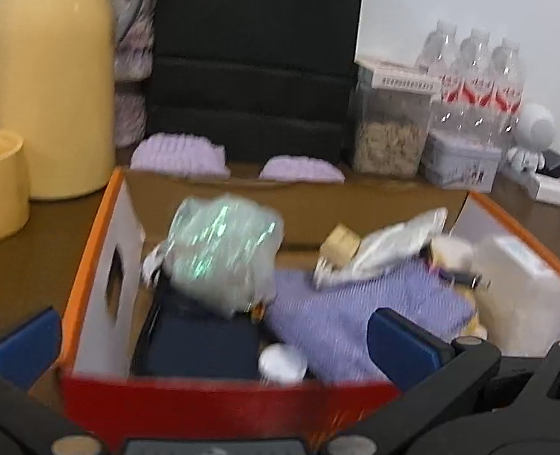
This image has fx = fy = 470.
Q1. What is the depth value of the spot at 327,65? Give it in m.
A1. 0.567 m

Q2. What is the depth value of the spot at 3,164? Give it in m.
A2. 0.343 m

Q3. What is the depth value of the spot at 222,365? Give it in m.
A3. 0.239 m

